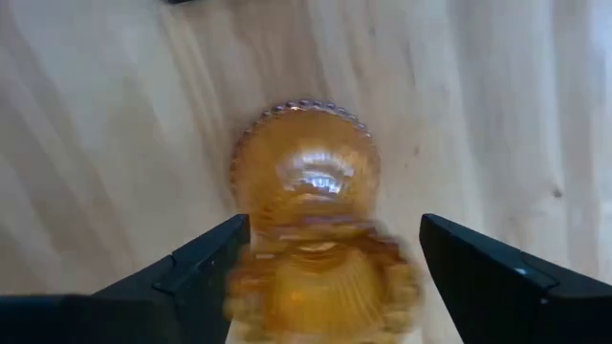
(1) What's the 3D distance pixel column 354, row 327 to pixel column 280, row 192, in m?
Solution: 0.049 m
(2) Please compute the straight-line distance between pixel column 295, row 197 and pixel column 142, row 145. I need it in m.
Solution: 0.073 m
(3) Pixel column 142, row 145 and pixel column 354, row 327: which is further from the camera?
Solution: Pixel column 142, row 145
(4) Guess how far pixel column 346, row 101 is from the lens. I need it in m.
Solution: 0.133 m
(5) what is distance between pixel column 346, row 101 and pixel column 243, row 99
I need it in m.
Solution: 0.044 m
(6) What distance is pixel column 229, row 199 from the camera at, in m?
Solution: 0.141 m
